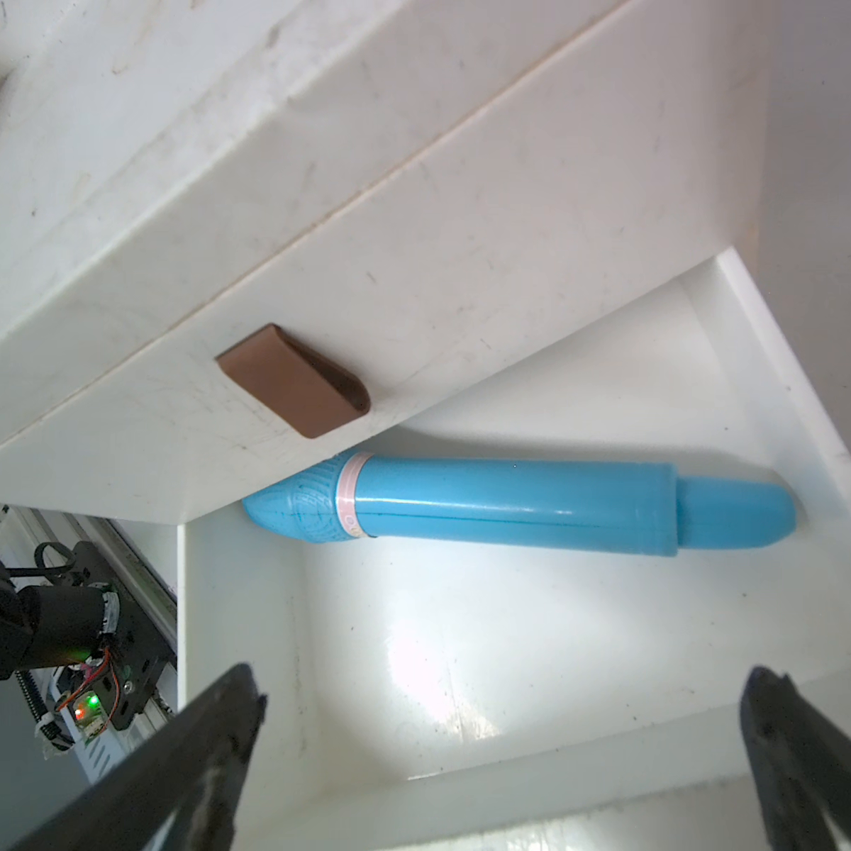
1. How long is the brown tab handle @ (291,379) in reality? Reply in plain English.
Best guess, 3.5 centimeters.
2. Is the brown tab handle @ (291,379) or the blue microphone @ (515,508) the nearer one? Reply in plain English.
The brown tab handle is nearer.
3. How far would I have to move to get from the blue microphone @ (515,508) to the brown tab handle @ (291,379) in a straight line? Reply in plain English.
Estimated: 9.5 centimeters.
